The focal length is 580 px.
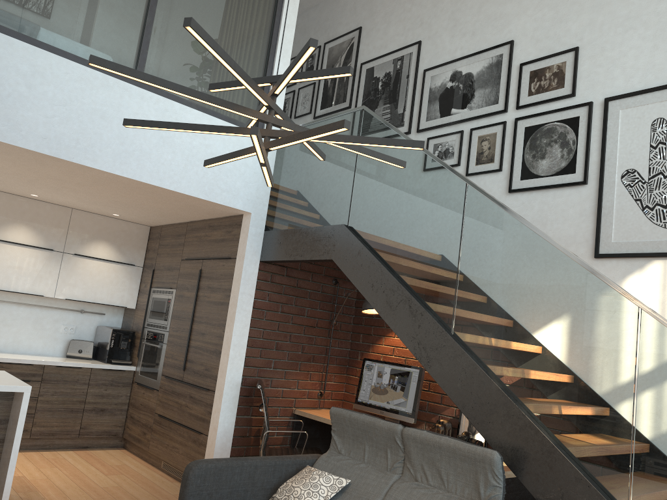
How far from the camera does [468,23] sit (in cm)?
540

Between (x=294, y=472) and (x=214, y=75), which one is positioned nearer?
(x=294, y=472)

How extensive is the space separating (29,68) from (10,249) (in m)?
2.40

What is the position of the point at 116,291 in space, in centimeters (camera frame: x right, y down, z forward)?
(-237, 46, 630)

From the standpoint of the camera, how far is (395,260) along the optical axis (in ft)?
12.8

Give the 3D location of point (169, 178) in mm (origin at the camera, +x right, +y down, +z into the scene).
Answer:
(-1287, -558, 4521)

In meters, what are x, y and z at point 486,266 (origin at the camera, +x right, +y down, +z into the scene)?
(0.89, 0.10, 3.35)

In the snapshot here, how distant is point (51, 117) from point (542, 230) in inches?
143

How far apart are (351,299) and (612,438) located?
131 inches

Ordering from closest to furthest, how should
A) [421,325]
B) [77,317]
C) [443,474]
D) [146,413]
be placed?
[443,474], [421,325], [146,413], [77,317]

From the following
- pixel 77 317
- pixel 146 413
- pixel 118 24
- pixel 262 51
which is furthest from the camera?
pixel 77 317

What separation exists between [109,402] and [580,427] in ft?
15.7

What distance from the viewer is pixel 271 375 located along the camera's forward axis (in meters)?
5.11

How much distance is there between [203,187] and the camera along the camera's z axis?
4.72 meters

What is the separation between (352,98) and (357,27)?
0.87 m

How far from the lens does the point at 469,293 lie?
3.40m

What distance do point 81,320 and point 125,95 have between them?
3074mm

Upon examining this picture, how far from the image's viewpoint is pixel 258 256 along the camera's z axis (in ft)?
16.6

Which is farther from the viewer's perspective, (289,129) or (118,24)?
(118,24)

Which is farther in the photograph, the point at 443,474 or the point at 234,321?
the point at 234,321

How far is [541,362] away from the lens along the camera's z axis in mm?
2988

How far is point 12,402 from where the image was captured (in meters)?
3.96

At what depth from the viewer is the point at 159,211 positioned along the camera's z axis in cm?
553
